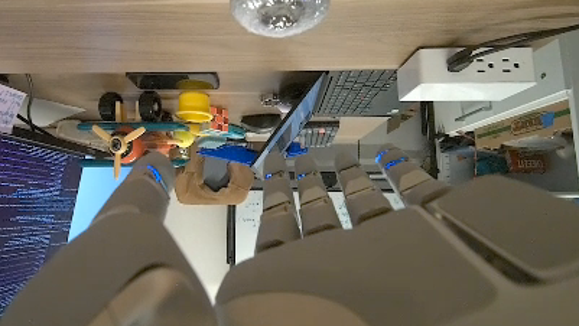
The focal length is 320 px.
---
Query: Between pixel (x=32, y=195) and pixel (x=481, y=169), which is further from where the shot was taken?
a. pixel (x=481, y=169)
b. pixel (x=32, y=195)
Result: a
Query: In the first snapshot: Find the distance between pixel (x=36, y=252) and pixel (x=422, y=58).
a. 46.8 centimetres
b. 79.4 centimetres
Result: b
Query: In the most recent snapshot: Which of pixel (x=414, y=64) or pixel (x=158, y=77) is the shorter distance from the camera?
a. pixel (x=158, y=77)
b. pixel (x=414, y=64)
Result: b
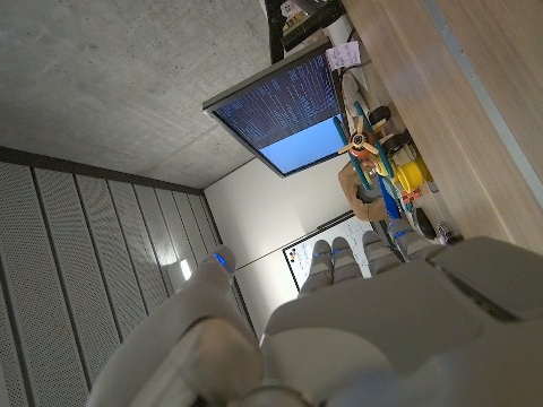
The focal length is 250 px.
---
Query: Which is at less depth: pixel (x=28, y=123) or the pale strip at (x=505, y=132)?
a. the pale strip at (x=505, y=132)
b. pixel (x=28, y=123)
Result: a
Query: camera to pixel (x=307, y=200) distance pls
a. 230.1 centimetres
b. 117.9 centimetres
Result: a
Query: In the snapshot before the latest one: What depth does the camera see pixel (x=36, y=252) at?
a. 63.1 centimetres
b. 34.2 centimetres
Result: a
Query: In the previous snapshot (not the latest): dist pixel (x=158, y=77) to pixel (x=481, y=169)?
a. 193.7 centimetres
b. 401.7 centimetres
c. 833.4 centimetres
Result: a
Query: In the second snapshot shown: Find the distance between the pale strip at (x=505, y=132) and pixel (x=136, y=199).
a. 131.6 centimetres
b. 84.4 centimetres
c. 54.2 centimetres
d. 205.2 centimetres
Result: d
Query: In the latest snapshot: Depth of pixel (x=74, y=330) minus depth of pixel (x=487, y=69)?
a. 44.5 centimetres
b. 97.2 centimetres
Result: b
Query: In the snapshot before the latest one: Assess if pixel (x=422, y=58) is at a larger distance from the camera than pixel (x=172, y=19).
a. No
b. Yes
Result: b
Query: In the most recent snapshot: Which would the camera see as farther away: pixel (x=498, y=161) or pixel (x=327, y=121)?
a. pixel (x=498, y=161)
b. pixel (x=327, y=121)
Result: b
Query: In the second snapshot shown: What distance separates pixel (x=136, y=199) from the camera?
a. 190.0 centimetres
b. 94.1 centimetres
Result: a
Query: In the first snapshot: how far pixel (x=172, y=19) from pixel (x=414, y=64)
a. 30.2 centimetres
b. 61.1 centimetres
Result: a
